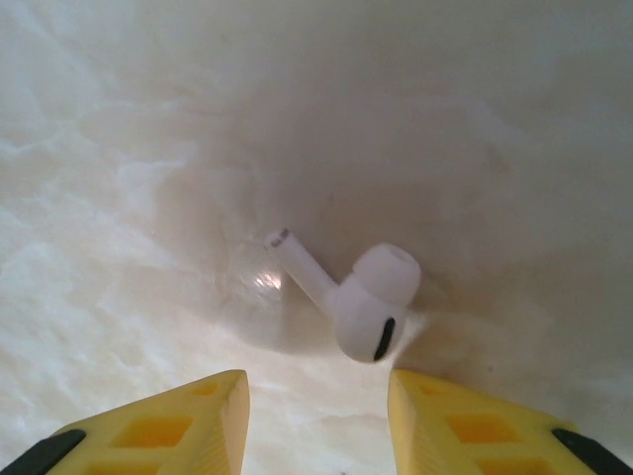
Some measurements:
Range to the worktop at <148, 148>?
8.9 cm.

I'd like the distance from the camera to point <170, 135>.
8.6 cm.

How far do you reckon point <286, 236> is from point <5, 373>?
15.5 cm.

Please report the distance between the lens and point <623, 297>.
6.8 cm.

i need the depth for point <286, 236>
8.6 cm.

